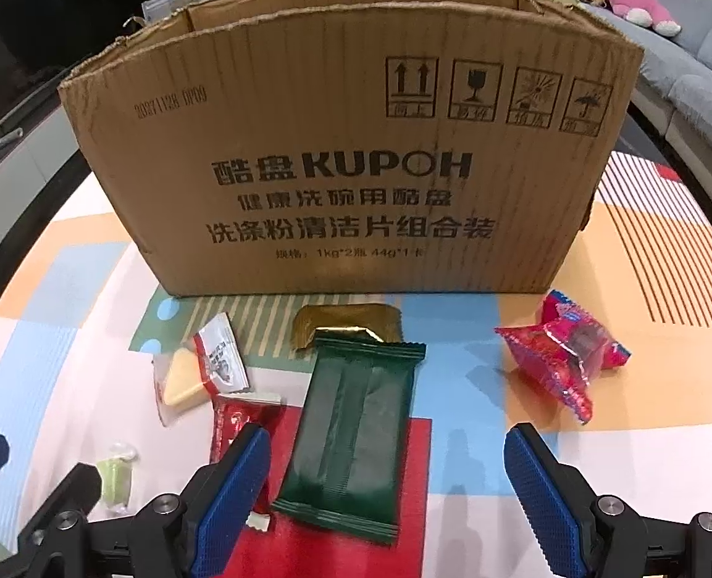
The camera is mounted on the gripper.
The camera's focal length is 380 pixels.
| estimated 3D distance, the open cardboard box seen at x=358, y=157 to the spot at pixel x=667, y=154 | 137cm. |
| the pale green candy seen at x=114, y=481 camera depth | 14cm. |
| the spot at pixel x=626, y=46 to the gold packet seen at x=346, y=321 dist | 17cm. |
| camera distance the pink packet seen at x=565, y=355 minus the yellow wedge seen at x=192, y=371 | -4cm. |
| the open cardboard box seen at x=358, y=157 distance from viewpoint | 14cm. |
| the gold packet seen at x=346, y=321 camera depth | 19cm. |
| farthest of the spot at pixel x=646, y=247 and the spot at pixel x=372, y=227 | The spot at pixel x=646, y=247. |
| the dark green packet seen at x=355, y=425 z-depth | 16cm. |
